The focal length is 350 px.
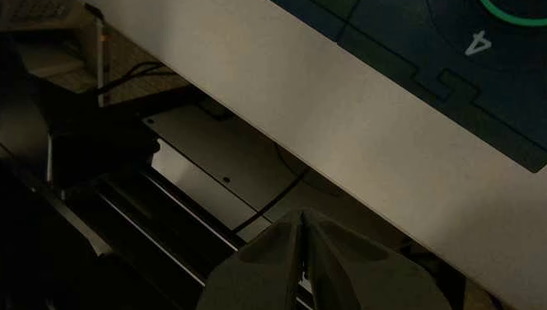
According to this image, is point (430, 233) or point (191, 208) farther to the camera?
point (191, 208)

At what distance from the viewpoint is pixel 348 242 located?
0.101 metres

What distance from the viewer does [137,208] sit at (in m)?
0.347

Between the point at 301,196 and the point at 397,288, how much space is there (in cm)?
37.8

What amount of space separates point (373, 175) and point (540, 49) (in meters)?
0.156

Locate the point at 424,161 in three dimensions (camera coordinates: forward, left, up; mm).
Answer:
(245, -107, -4)

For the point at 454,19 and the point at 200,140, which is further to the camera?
the point at 200,140

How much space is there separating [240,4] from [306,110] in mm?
99

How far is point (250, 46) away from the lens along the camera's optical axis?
287 millimetres

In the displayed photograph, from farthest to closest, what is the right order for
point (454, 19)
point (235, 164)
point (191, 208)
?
point (235, 164) > point (191, 208) > point (454, 19)

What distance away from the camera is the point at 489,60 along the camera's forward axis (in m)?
0.132

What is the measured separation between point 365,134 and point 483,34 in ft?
0.442

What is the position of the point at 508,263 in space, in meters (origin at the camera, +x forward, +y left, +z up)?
(0.238, -0.165, -0.076)

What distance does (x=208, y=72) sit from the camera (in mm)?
317

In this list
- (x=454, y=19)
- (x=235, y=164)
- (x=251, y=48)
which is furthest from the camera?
(x=235, y=164)

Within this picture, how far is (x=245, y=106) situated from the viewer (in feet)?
1.008

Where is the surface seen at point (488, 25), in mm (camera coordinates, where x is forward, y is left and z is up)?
(129, -81, 49)

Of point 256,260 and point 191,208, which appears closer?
point 256,260

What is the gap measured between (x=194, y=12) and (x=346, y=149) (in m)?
0.175

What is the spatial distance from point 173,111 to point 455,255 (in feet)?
1.416

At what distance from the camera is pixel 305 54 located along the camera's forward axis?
0.870 ft

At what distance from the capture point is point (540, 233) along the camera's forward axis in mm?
222

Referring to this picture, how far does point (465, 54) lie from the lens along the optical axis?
0.136 meters
